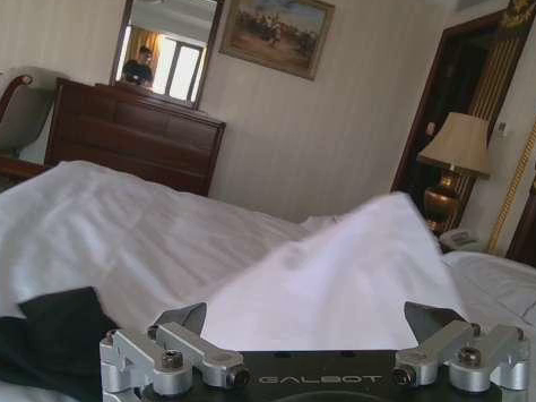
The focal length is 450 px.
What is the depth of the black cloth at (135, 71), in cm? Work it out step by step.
Actual size ≈ 21.7 cm
Opposite edges: (124, 69), (152, 76)
Size in pixels = √((152 - 124)² + (76 - 69)²) = 29 px
Depth = focal length · actual size / size in pixels = 450 · 21.7 / 29 = 336.7 cm
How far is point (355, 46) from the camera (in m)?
3.639
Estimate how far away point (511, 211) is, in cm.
236.8
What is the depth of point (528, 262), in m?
2.110
